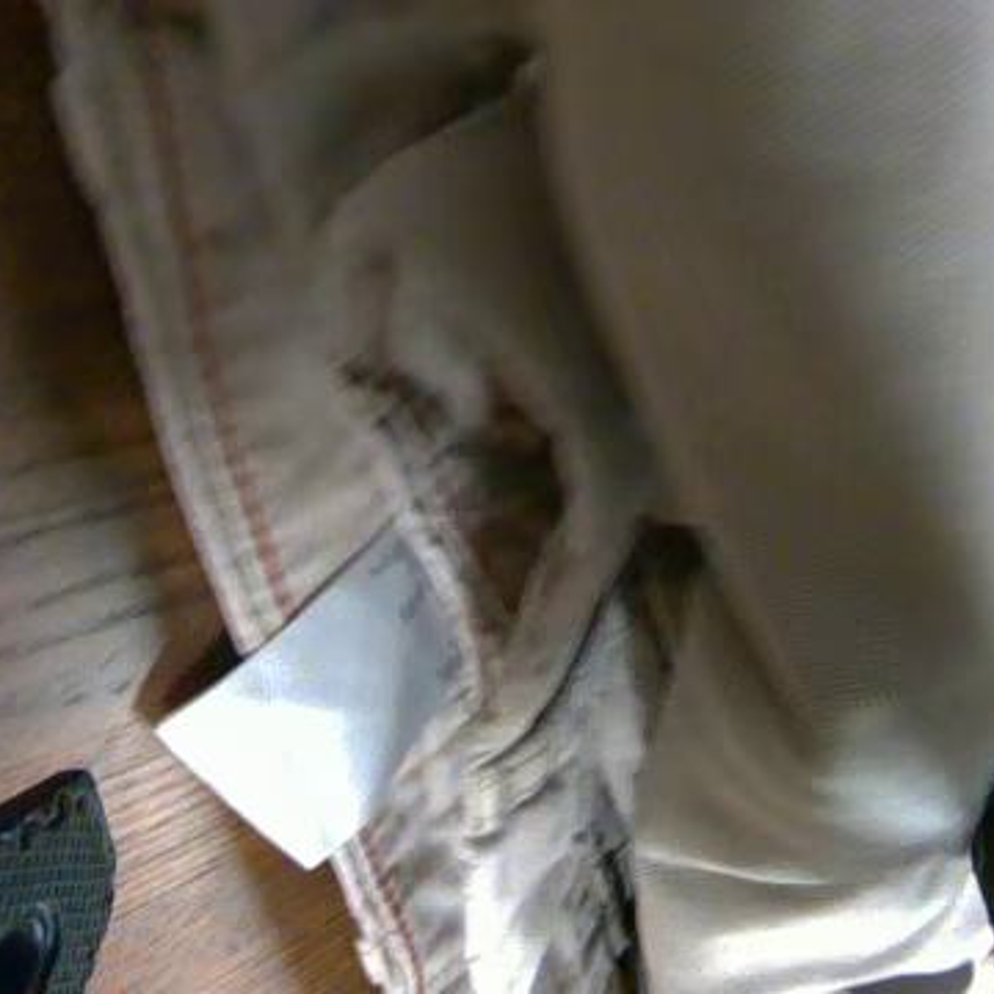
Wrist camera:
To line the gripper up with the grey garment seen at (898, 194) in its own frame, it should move 3 centimetres right and 6 centimetres up.
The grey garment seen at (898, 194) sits 7 centimetres from the gripper's fingertips.
